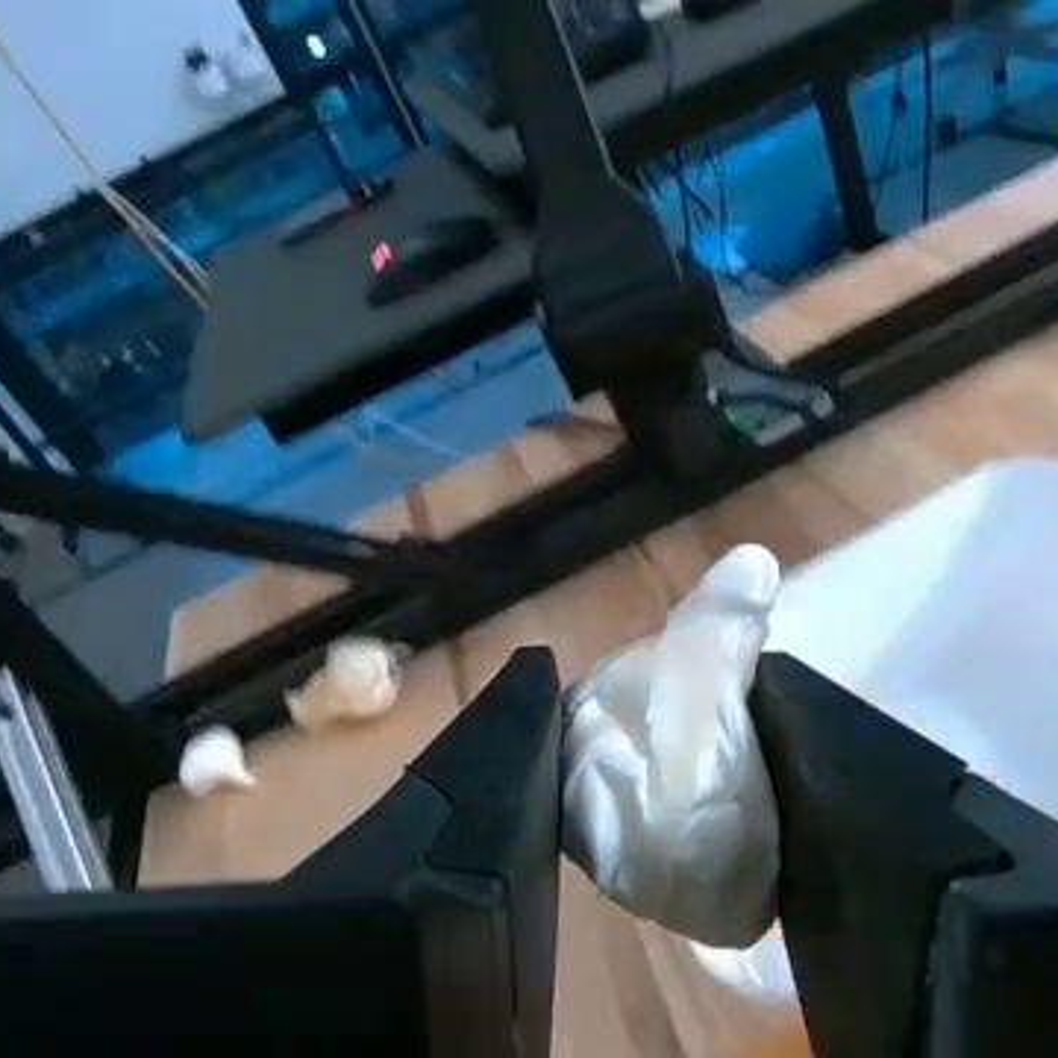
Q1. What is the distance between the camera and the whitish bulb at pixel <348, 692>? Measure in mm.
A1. 498 mm

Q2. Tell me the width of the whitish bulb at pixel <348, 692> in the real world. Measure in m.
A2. 0.04 m

